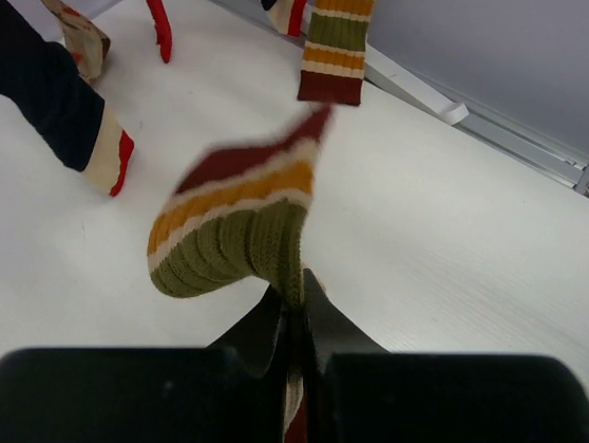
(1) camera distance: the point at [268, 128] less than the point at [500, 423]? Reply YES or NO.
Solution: NO.
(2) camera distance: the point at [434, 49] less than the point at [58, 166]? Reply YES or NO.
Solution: NO.
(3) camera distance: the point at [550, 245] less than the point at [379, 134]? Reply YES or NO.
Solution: YES.
